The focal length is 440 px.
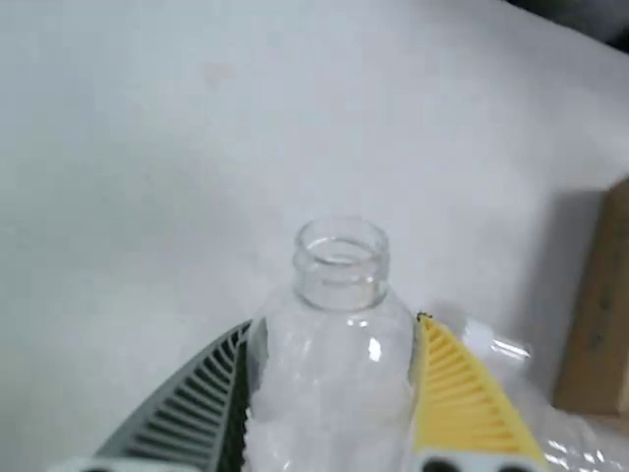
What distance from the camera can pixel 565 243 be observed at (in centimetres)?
27.6

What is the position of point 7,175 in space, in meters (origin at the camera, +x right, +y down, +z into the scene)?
(-0.179, -0.036, 0.258)

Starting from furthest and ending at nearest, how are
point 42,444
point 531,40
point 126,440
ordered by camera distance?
point 531,40, point 42,444, point 126,440

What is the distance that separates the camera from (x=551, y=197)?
0.28 m

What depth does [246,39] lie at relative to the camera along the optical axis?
301 mm

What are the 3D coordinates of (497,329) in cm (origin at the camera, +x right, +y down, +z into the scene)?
(10.6, 5.3, 25.8)

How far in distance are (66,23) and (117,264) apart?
170mm

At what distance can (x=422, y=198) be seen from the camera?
27.8cm

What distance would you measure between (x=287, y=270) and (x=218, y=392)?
162 millimetres

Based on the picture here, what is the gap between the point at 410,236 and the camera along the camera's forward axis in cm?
27.0

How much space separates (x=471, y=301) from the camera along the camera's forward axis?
0.26 metres

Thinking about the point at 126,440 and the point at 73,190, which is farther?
the point at 73,190

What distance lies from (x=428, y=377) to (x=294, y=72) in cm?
24.7

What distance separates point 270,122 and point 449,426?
234 mm

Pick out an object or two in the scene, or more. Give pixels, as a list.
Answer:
- open bottle [339, 325]

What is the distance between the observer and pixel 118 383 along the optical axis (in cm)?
23.2

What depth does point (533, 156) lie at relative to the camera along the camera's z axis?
29.3cm

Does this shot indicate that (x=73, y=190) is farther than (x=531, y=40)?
No
